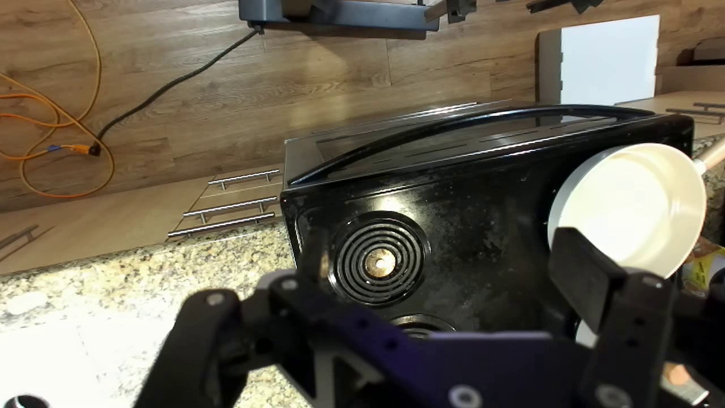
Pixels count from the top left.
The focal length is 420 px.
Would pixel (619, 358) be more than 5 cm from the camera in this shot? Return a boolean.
True
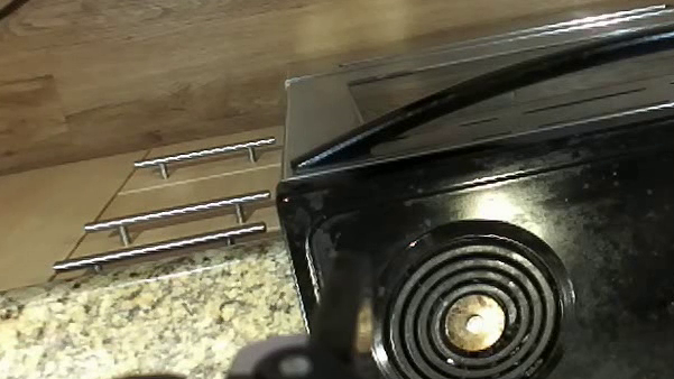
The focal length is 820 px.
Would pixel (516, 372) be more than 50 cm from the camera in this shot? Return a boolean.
True
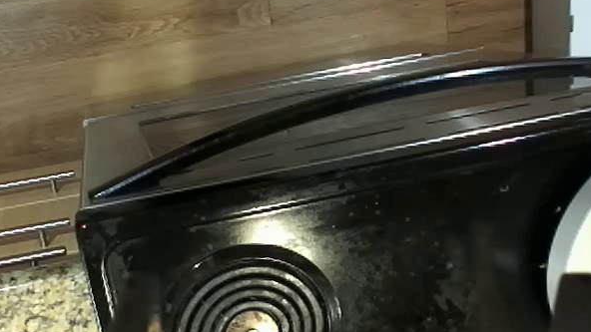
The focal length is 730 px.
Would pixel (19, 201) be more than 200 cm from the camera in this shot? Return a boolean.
False
